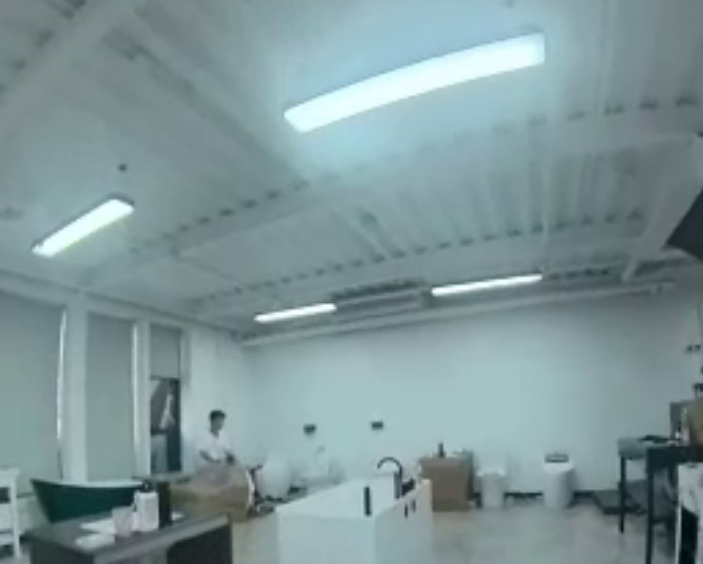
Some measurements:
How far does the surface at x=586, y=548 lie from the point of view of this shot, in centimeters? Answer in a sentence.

The surface at x=586, y=548 is at a depth of 248.9 centimeters.

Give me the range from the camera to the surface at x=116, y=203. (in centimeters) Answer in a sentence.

The range from the camera to the surface at x=116, y=203 is 237.7 centimeters.

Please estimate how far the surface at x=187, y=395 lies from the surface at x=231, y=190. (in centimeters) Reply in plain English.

Straight-line distance, the surface at x=187, y=395 to the surface at x=231, y=190: 314.2 centimeters.

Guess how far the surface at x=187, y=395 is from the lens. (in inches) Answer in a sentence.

The surface at x=187, y=395 sits 195.6 inches from the camera.

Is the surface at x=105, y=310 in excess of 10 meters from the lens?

No.

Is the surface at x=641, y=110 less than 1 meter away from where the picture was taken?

No.

